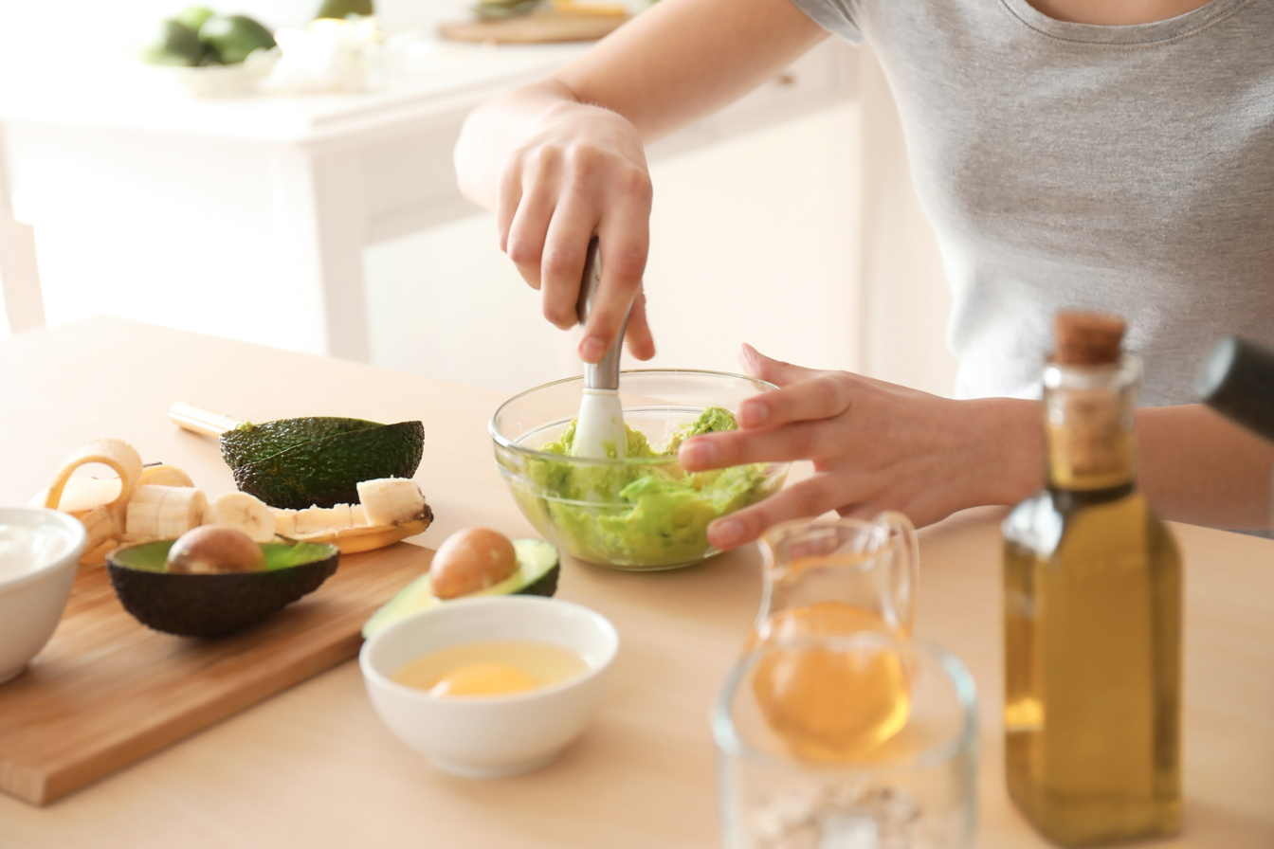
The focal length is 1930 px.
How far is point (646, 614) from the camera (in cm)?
92.5
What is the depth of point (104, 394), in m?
1.239
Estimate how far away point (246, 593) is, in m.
0.873
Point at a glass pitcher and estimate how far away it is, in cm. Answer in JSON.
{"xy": [827, 612], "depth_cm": 78.8}
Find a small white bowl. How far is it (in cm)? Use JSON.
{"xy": [493, 715], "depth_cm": 76.3}
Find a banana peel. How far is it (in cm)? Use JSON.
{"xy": [130, 477], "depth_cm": 97.2}
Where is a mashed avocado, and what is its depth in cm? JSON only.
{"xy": [643, 499], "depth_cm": 93.5}
